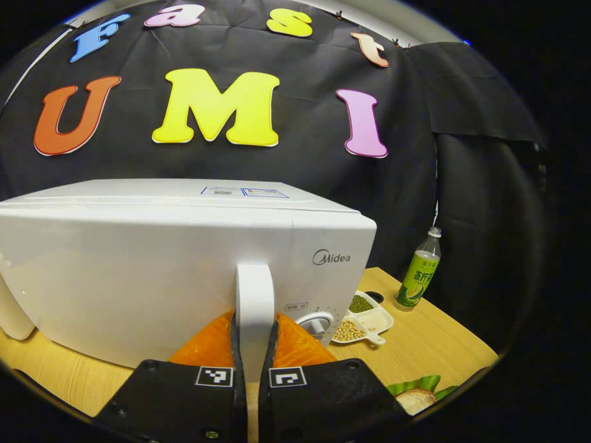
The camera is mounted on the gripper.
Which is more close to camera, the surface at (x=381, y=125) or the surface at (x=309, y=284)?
The surface at (x=309, y=284).
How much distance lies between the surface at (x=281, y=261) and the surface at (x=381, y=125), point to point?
27.9 in.
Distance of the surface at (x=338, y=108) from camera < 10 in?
No.
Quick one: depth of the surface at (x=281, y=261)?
4.8 in.
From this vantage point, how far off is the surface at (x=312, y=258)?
5.1 in.
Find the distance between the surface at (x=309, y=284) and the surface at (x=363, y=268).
1.8 in.
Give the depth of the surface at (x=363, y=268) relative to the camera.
6.0 in.
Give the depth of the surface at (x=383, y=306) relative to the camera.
15.1 in.
